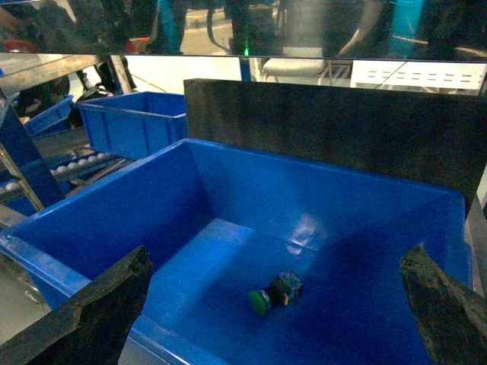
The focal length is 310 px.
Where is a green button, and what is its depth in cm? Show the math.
Location: (273, 290)
Opposite edges: (253, 308), (300, 279)
Apparent span = √((300 - 253)² + (308 - 279)²) = 55 px
True span ≈ 8.0 cm
Distance from the camera = focal length · true span / apparent span = 310 · 8.0 / 55 = 45.1 cm
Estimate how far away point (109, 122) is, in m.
0.970
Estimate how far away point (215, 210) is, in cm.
62.6
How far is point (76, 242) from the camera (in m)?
0.426
